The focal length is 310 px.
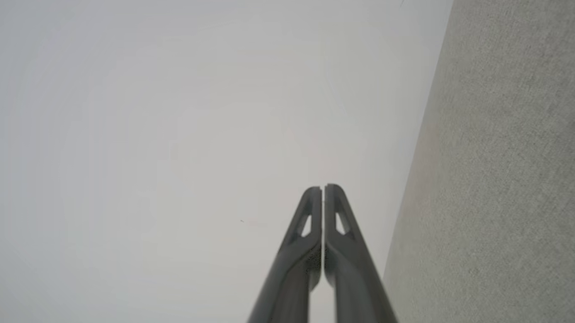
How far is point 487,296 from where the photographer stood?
0.733 ft

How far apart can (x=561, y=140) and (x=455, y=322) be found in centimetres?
20.3

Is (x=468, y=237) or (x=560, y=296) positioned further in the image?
(x=468, y=237)

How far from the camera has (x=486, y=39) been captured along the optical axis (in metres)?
0.23

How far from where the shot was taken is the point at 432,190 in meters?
0.35

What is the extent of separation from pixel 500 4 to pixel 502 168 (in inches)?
4.81

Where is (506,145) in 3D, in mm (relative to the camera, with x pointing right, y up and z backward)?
(151, 11, -200)

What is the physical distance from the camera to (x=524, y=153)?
0.595ft

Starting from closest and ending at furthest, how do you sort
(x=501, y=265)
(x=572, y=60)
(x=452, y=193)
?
(x=572, y=60)
(x=501, y=265)
(x=452, y=193)

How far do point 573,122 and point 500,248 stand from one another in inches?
4.08

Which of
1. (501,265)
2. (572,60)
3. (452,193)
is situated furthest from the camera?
(452,193)

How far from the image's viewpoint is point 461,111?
269 millimetres

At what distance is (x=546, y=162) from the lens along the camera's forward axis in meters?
0.16

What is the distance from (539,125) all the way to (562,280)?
8.7 cm

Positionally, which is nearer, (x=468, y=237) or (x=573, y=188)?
(x=573, y=188)

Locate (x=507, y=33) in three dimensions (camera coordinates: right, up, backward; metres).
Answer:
(0.156, 0.090, -0.198)

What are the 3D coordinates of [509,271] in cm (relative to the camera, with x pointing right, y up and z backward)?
(14.8, -7.4, -19.7)

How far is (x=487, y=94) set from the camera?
22.4cm

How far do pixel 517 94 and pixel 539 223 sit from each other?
83 millimetres

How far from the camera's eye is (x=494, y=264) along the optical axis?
8.48 inches

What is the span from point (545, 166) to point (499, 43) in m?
0.10

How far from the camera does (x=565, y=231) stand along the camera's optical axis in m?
0.15

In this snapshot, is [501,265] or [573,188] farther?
[501,265]
